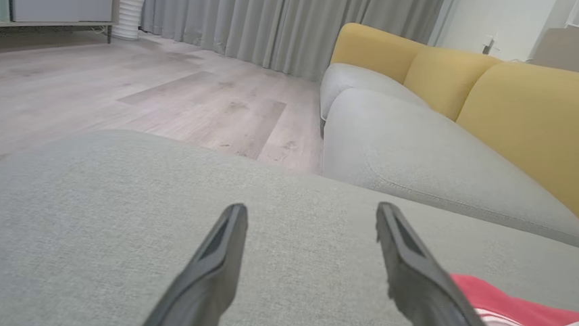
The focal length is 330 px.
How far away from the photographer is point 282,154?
1497 millimetres

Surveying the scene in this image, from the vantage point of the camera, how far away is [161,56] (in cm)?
276.2

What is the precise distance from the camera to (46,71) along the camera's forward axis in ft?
5.65

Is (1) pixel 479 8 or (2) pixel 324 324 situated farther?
(1) pixel 479 8

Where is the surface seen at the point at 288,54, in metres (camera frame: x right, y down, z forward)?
(-0.002, -1.173, 3.665)

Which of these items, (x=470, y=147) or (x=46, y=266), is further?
(x=470, y=147)

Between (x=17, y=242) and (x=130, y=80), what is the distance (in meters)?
1.92

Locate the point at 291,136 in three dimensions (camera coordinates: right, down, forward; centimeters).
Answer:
(1.3, -14.0, 176.3)

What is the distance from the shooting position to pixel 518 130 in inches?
43.11

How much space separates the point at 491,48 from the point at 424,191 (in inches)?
77.53

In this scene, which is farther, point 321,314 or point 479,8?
point 479,8

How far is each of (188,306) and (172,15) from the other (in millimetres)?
4117

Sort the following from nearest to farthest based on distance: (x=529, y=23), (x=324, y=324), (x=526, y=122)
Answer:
(x=324, y=324) → (x=526, y=122) → (x=529, y=23)

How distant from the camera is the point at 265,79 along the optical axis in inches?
120.03

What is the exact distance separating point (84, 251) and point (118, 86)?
1.79 meters

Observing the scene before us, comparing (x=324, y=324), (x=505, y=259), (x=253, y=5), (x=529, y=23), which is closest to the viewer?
(x=324, y=324)

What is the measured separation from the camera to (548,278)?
328 mm

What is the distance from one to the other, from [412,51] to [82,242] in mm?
2821

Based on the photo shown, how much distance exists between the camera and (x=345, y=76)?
2.04m

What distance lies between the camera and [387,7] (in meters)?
3.40

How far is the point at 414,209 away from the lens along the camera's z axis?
1.408 ft

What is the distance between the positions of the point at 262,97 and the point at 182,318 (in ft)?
7.82

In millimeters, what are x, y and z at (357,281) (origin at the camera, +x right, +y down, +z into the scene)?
(55, 97, 261)
